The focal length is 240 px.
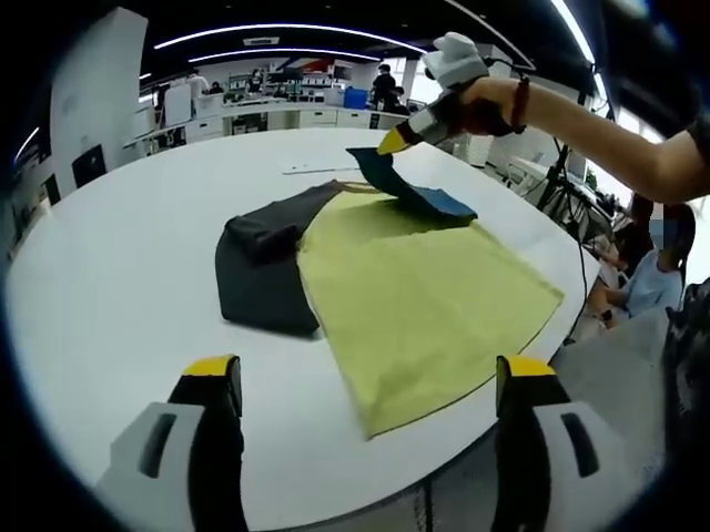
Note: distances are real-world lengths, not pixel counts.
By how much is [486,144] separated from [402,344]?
496.4 centimetres

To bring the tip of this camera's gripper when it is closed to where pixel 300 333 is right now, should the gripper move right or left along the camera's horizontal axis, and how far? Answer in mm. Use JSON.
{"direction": "left", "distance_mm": 61}

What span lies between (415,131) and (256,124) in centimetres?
486.6

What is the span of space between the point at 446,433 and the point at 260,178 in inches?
21.49

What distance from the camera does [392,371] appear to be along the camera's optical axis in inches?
7.54

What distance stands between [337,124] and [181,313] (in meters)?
2.488

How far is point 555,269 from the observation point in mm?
367

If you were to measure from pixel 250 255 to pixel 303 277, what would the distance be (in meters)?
0.080

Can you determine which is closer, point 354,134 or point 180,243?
point 180,243

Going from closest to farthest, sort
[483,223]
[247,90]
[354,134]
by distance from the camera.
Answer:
1. [483,223]
2. [354,134]
3. [247,90]

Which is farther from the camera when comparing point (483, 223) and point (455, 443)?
point (483, 223)

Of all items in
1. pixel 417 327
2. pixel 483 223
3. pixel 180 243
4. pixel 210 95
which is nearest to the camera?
pixel 417 327

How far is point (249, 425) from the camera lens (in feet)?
0.445

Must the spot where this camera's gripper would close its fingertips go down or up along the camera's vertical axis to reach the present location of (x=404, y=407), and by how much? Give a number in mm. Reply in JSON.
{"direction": "down", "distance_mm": 74}

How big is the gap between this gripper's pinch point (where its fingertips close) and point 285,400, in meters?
0.098

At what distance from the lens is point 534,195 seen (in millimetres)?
1967

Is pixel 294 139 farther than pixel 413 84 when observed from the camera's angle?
No

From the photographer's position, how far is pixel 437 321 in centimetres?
24.2

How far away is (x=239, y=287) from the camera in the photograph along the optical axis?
0.234 metres

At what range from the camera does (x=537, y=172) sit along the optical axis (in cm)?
164.5

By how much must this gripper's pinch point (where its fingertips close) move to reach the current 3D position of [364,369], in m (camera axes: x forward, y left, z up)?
(0.067, -0.001, -0.046)

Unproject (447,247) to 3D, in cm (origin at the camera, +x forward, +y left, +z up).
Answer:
(34.9, -12.7, 2.0)

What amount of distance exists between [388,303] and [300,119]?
234.3cm

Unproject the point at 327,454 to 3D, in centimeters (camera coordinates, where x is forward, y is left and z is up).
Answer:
(13.1, 2.9, -14.9)

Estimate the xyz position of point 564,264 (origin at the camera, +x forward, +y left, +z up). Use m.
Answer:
(0.392, -0.453, -0.009)

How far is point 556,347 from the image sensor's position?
225 mm

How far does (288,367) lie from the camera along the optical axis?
0.184 metres
